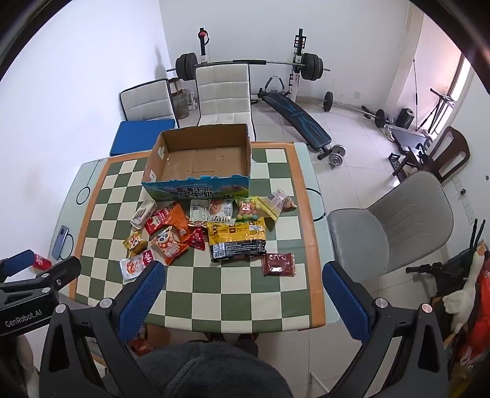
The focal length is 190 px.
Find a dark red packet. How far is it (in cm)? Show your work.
Pixel: (276, 264)
Opposite edges: (278, 253), (278, 275)
Span in pixels = 275 - 253 = 22 px
Actual span ~ 5.9 cm
Distance = focal length * actual span / span in pixels = 190 * 5.9 / 22 = 51.0 cm
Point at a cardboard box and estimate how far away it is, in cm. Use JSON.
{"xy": [203, 160], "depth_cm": 66.0}
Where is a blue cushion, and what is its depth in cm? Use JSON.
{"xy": [138, 136], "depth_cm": 106.4}
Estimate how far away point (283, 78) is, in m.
1.70
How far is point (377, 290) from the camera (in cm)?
100.3
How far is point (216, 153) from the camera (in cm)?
67.3
